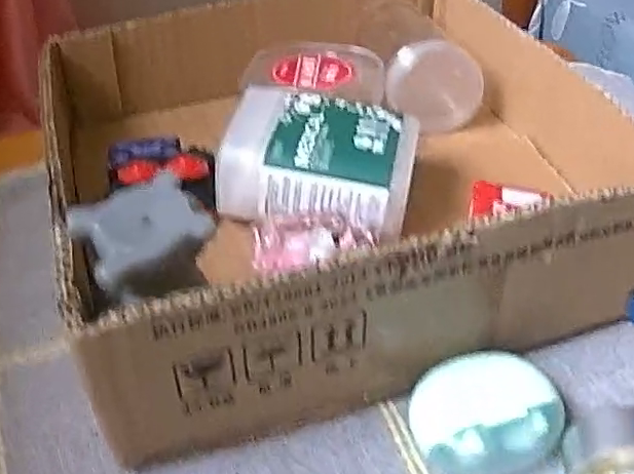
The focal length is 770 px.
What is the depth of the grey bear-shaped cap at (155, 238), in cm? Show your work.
Actual size ≈ 4.2 cm
Endpoints: (93, 263), (212, 217)
Size in the image = √((212 - 93)² + (263 - 217)²) = 128 px
Distance = focal length × actual size / size in the image = 770 × 4.2 / 128 = 25.3 cm
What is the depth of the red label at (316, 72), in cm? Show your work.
Actual size ≈ 4.5 cm
Endpoints: (270, 72), (355, 72)
Size in the image = 355 - 270 = 85 px
Distance = focal length × actual size / size in the image = 770 × 4.5 / 85 = 40.8 cm
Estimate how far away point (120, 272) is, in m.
0.238
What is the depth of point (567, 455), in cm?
26.0
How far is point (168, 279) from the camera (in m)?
0.248
